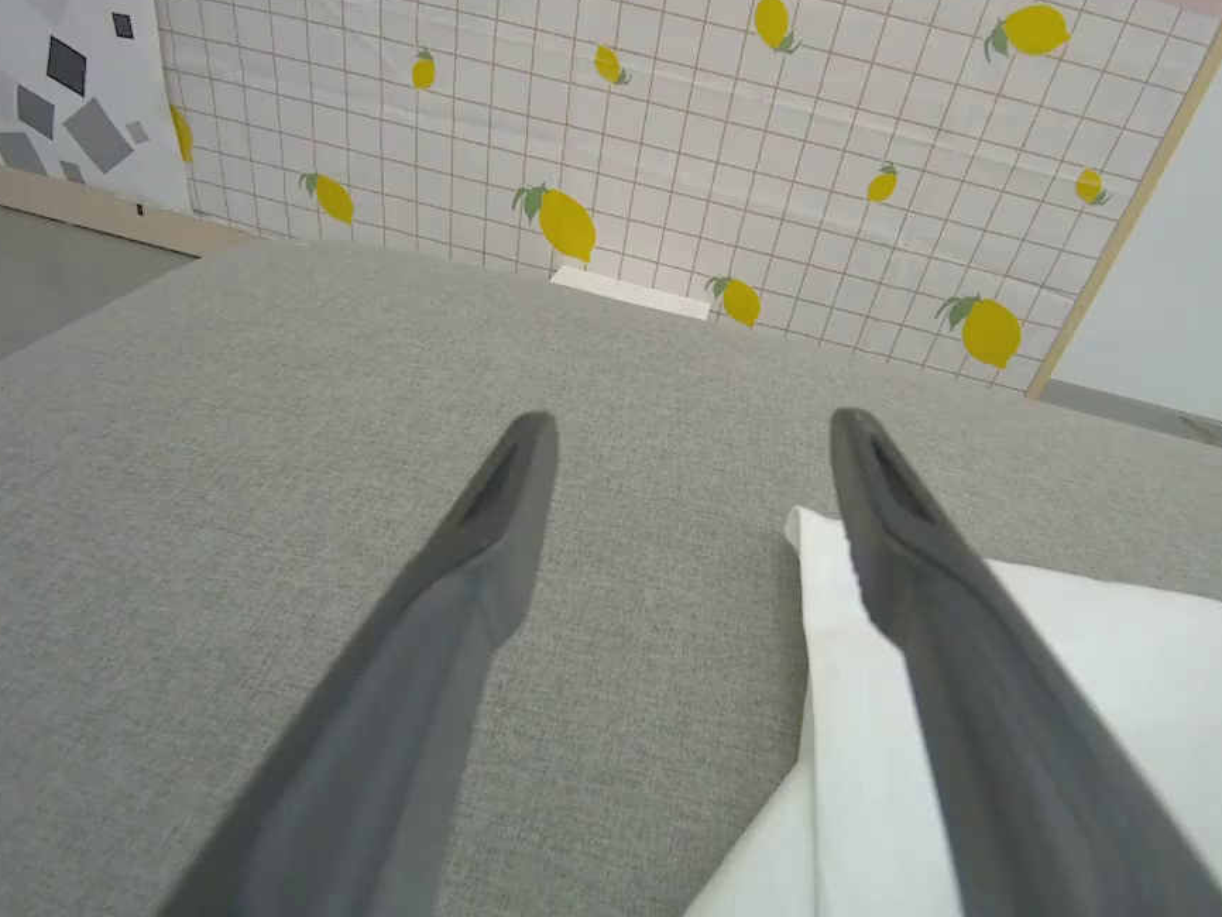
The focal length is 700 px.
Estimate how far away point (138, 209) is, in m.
1.05
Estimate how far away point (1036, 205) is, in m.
0.83
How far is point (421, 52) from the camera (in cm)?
86.0
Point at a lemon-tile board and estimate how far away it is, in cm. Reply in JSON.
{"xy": [802, 110], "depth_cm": 82.4}
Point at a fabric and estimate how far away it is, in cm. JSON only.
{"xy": [81, 562], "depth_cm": 22.2}
